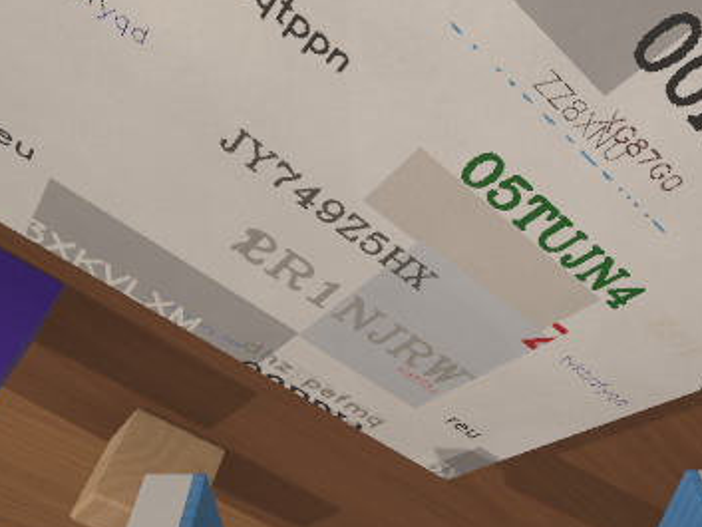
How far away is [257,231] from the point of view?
120mm

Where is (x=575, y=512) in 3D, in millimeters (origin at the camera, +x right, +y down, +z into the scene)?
(73, 81, 194)

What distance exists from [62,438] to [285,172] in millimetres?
190

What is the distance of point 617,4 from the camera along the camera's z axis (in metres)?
0.08

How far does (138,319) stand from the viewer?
0.568ft

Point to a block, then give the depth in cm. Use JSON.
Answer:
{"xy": [136, 458], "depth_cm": 19.9}

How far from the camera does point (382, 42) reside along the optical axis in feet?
0.29

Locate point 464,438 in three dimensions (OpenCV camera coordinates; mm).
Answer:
(28, 44, 153)

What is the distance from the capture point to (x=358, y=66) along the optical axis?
0.09m

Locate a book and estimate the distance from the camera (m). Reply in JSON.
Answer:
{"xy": [500, 118], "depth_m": 0.092}

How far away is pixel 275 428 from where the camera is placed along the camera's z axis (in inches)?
7.85

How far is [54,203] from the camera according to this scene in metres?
0.13

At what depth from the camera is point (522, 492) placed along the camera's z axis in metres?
0.19

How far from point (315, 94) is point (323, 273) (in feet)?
0.12
